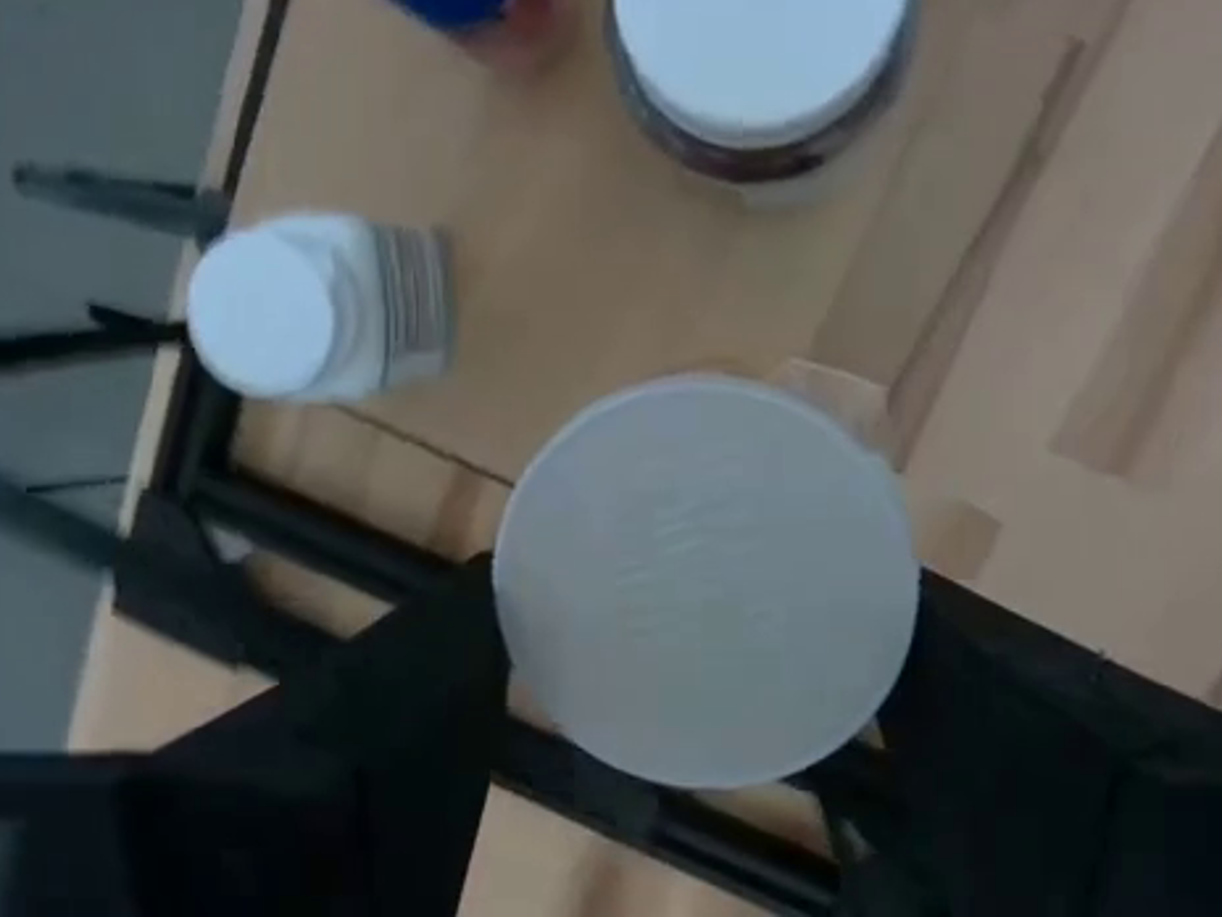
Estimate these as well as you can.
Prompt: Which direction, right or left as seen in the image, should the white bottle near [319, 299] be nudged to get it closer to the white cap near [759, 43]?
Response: right

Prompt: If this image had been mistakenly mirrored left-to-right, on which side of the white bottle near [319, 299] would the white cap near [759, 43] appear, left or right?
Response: left

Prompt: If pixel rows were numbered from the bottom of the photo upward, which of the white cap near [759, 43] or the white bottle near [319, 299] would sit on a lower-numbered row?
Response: the white bottle

